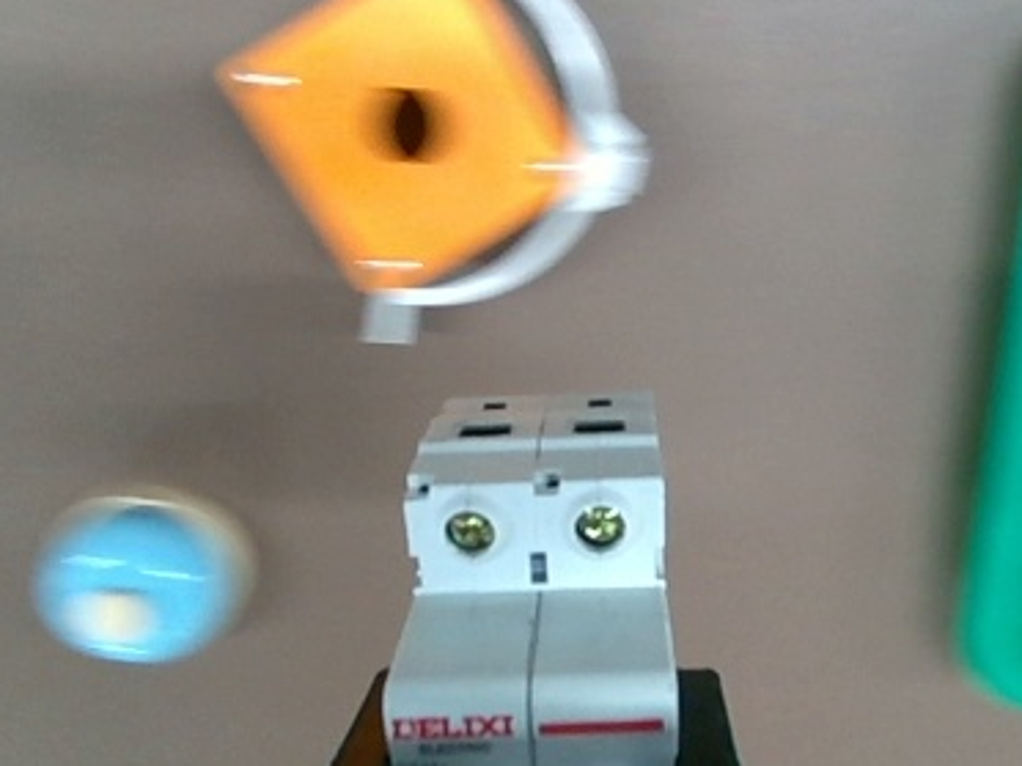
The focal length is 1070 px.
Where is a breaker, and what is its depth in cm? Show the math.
Location: (534, 674)
Endpoints: (387, 694), (675, 683)
Size in the image = √((675 - 387)² + (694 - 683)²) = 288 px
True size ≈ 3.6 cm
Distance from the camera = focal length · true size / size in the image = 1070 · 3.6 / 288 = 13.4 cm
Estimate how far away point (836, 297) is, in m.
0.388
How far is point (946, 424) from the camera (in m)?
0.403
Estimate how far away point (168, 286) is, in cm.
37.9
